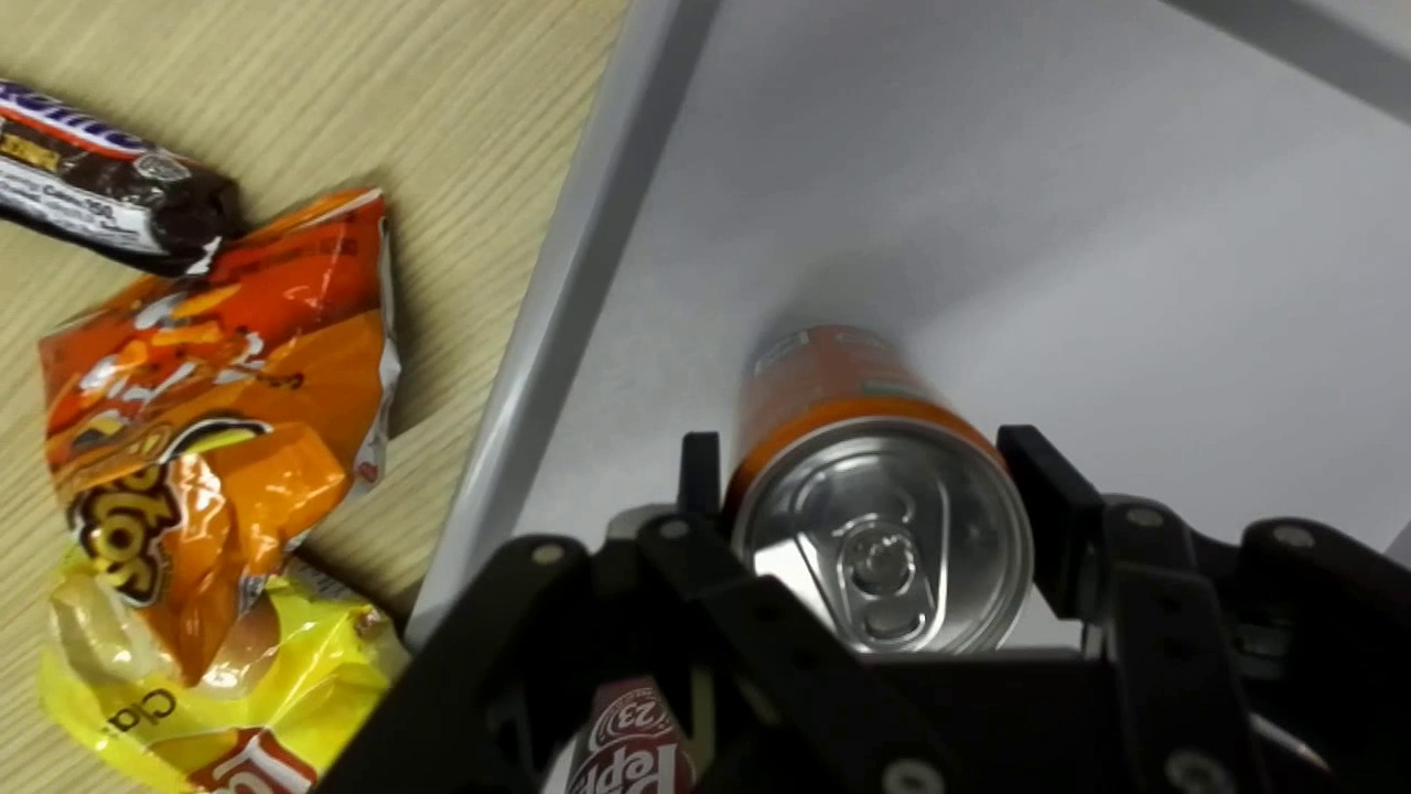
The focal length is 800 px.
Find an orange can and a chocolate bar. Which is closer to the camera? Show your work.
Orange can: at (843, 381), depth ≈ 16.2 cm
Chocolate bar: at (99, 176), depth ≈ 21.2 cm
Compare the depths: 16.2 < 21.2
Answer: orange can
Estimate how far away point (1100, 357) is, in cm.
24.5
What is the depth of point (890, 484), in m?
0.146
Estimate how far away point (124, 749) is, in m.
0.254
